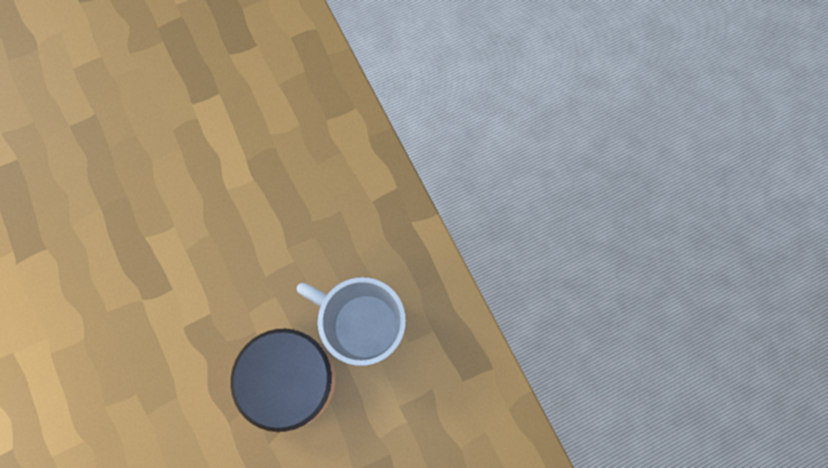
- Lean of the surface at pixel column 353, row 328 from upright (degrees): 90
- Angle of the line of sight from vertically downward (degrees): 13
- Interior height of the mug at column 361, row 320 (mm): 56
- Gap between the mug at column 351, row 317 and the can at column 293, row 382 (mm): 6
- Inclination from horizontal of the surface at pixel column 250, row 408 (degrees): 1
